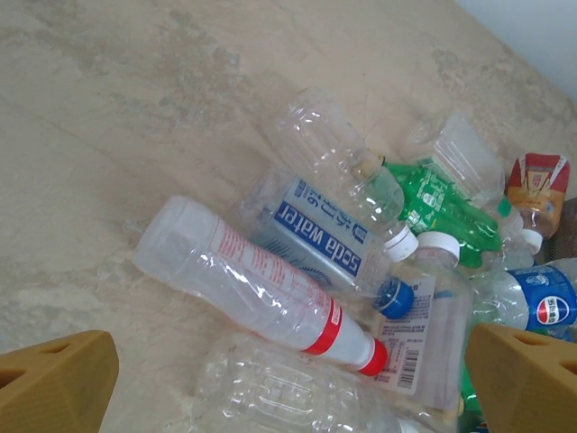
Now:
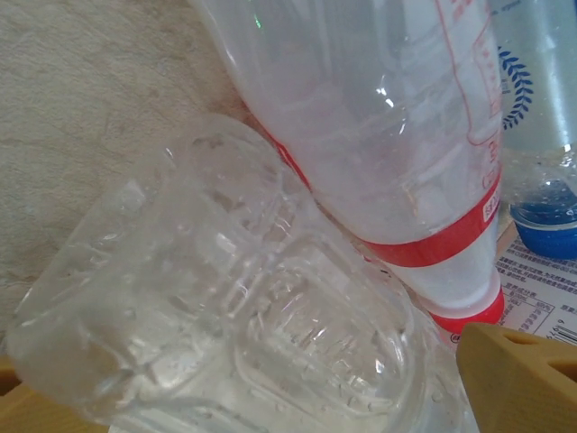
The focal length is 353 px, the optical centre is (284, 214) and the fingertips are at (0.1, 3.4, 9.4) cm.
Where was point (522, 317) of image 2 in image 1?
[396, 353]
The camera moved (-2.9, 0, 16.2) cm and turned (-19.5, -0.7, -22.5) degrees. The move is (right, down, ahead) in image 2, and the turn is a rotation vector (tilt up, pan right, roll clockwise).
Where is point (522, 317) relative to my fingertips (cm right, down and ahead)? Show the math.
In image 1: (396, 353)
Lens distortion: small
Without the rotation = (396, 353) rotated by (19.5, 0.7, 22.5) degrees = (356, 259)
Disparity in x = 356 - 522 = -166 px
Pixels from centre = 356 - 284 = 72 px
Depth = (focal length × move right - pixels from centre × move ahead) / disparity = (353 × (-2.9) - 72 × 16.2) / (-166) = (-1023.7 - 1166.4) / (-166) = -2190.1 / (-166) = 13.2 cm
Right of the camera = (x - centre x) × depth / focal length = (522 - 284) × 13.2 / 353 = 8.9 cm
Down from the camera = (y - centre y) × depth / focal length = (317 - 214) × 13.2 / 353 = 3.9 cm
Offset = (right, down, depth) - fingertips = (8.9, 3.9, 13.2) - (0.1, 3.4, 9.4) = (8.8, 0.5, 3.8) cm
Between the fingers? no
